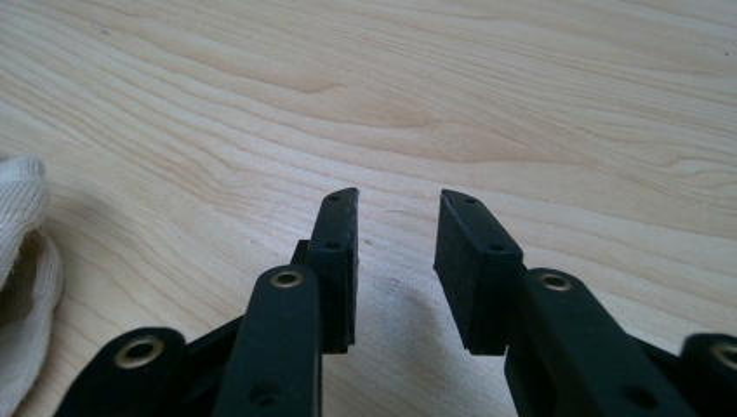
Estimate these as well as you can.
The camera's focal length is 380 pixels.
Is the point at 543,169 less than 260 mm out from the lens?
yes

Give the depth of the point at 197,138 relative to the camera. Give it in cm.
16.0 cm

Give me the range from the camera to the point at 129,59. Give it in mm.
192 mm

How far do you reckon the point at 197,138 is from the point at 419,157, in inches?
3.7 in

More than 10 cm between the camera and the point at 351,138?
yes

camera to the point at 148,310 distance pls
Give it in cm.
11.7 cm

